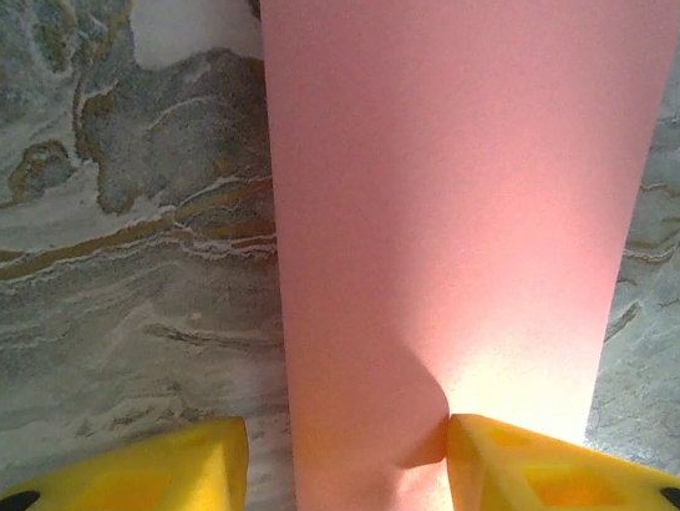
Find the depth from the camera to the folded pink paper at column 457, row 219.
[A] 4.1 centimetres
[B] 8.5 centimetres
B

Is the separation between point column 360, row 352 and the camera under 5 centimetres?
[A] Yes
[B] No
B

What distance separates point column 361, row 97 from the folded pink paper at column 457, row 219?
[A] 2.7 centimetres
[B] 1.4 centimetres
A

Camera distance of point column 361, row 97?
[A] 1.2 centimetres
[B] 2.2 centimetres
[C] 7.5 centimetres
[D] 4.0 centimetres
C

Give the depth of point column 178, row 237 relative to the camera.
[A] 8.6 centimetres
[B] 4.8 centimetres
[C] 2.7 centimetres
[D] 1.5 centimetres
A

